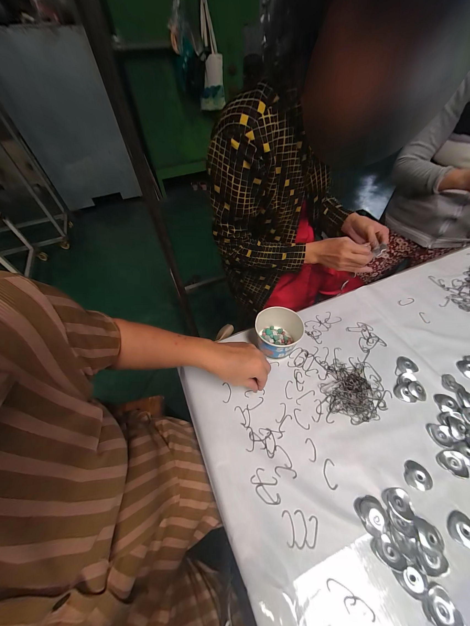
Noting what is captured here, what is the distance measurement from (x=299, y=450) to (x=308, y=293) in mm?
504

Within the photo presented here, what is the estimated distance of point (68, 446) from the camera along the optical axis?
199 mm

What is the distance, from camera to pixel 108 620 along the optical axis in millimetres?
251

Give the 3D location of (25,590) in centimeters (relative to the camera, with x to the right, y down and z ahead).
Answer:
(-15.5, 20.5, 16.1)

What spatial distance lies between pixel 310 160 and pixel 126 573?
0.783 metres

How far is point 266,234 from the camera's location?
580mm

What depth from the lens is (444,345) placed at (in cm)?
46.9

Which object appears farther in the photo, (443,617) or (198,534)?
(198,534)

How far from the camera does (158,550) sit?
13.68 inches

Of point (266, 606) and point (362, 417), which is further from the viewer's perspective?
point (362, 417)

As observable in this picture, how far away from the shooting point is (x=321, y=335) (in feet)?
1.627

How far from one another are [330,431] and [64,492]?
366mm

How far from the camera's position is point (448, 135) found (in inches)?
26.36

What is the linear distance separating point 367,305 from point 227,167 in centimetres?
44.8

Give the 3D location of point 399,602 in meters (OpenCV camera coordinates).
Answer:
(0.196, 0.344, 0.259)

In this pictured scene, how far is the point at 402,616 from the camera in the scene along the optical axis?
253 millimetres

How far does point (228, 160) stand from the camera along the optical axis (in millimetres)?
418

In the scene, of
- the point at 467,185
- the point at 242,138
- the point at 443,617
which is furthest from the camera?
the point at 467,185

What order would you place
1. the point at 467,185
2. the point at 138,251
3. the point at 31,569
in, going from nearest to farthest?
the point at 31,569 → the point at 467,185 → the point at 138,251

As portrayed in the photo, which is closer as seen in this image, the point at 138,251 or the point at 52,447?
the point at 52,447

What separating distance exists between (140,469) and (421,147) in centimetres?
113.5

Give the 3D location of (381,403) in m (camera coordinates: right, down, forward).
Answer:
(0.267, 0.166, 0.398)
